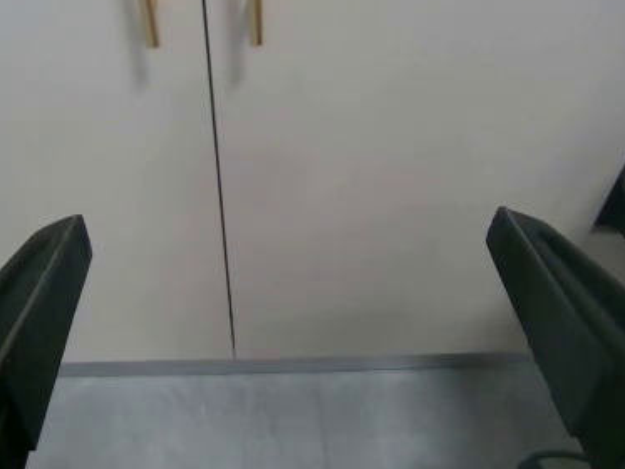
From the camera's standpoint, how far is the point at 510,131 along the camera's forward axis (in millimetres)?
519

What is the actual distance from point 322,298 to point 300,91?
0.912ft

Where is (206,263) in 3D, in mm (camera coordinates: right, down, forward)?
(-119, 32, 594)

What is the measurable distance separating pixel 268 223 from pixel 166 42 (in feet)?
0.691

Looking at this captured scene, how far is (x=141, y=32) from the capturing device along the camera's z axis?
410mm

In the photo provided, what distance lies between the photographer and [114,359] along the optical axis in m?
0.701

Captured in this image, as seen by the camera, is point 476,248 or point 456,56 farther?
point 476,248

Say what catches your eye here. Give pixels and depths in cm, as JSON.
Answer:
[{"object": "shut cabinet doors", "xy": [389, 146], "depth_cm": 51.4}]

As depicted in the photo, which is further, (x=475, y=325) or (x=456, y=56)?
(x=475, y=325)

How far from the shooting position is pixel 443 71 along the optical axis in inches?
18.39

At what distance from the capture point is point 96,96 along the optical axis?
442mm

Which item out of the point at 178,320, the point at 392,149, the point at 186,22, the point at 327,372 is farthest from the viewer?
the point at 327,372

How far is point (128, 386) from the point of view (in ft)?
2.670

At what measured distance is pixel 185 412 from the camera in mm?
787

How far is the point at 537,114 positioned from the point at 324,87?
0.195 m

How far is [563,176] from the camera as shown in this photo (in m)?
0.564

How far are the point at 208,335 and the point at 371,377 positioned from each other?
0.298 m

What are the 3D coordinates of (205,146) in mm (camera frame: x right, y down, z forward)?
(-99, -80, 489)
